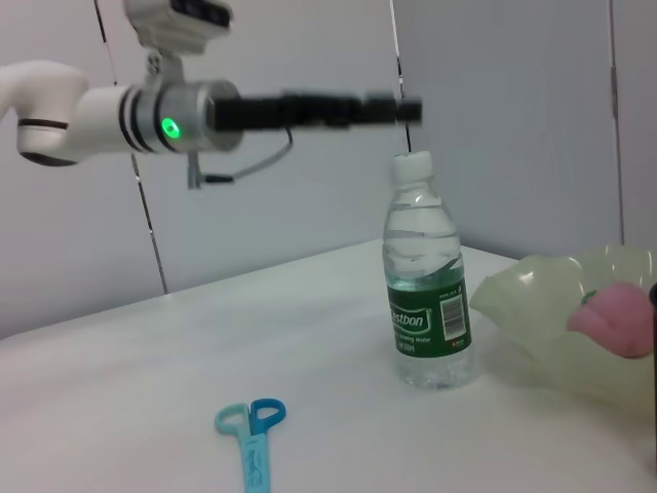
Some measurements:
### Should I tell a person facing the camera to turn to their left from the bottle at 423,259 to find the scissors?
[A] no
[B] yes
A

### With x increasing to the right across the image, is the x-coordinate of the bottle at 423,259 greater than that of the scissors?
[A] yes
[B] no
A

